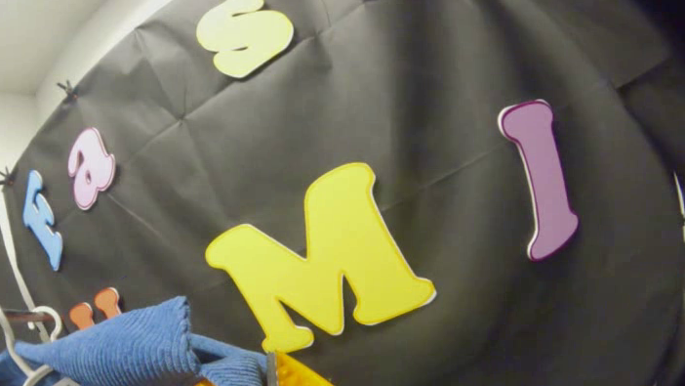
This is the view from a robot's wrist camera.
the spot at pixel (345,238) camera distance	20.2 in
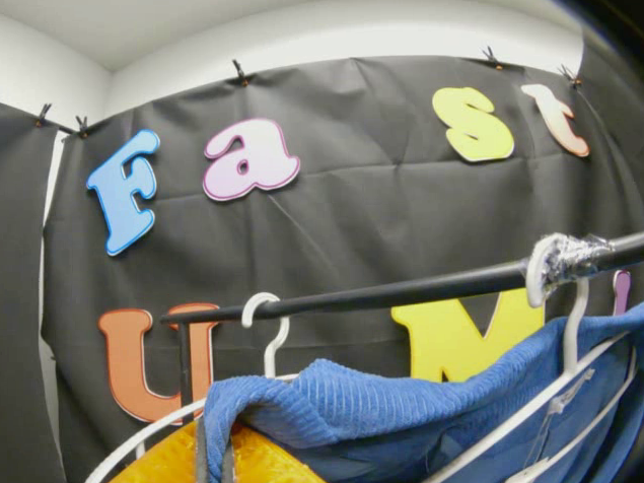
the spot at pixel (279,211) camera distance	24.6 in
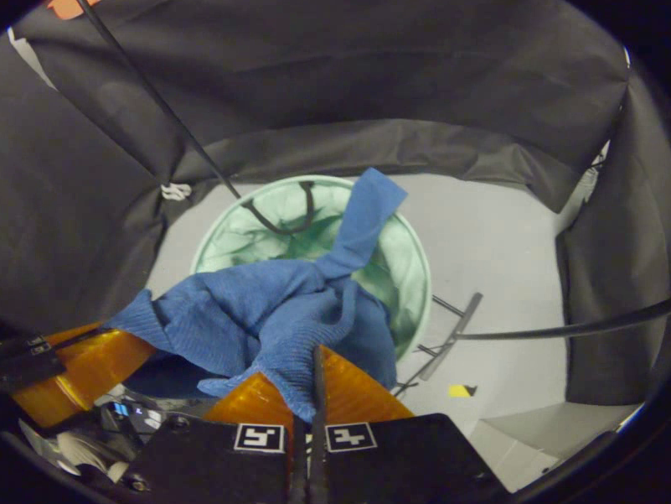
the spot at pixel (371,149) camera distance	34.6 in
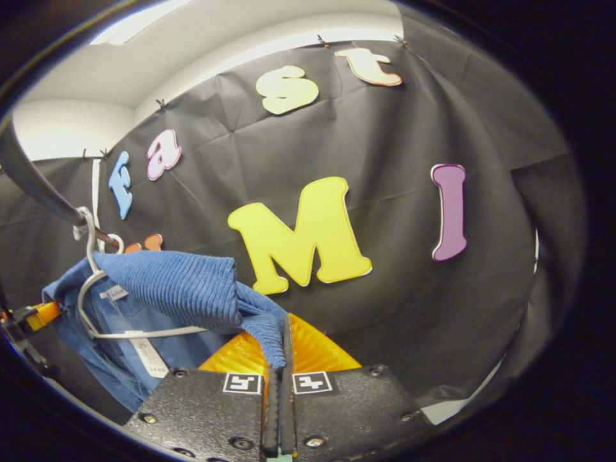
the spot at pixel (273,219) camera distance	21.4 in
